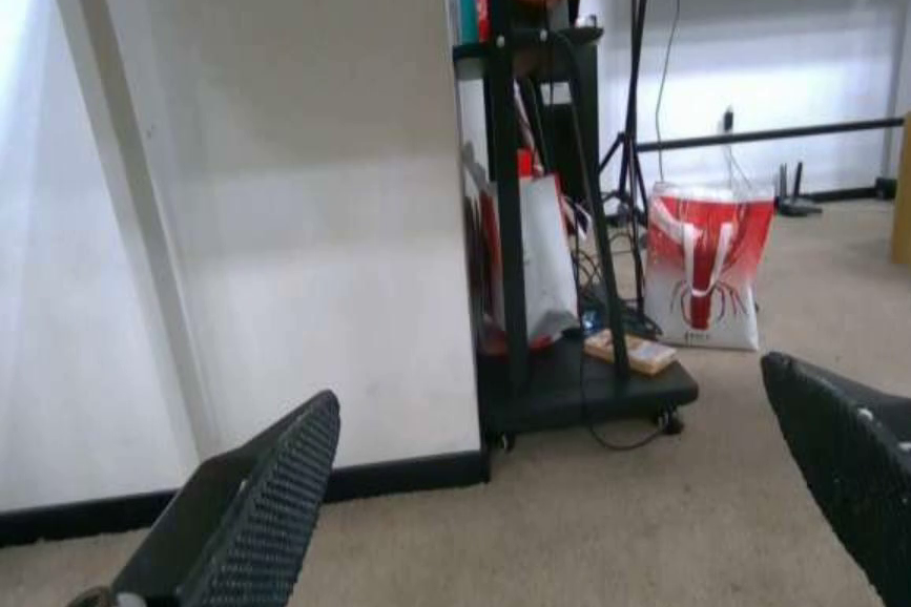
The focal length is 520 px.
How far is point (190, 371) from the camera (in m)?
0.805
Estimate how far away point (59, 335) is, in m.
0.802
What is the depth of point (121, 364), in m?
0.824
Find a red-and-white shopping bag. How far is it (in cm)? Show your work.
Location: (705, 230)
Endpoints: (647, 263), (757, 268)
Apparent size = √((757 − 647)² + (268 − 263)²) = 110 px
Real size ≈ 26.3 cm
Distance from the camera = focal length × real size / apparent size = 520 × 26.3 / 110 = 124.3 cm
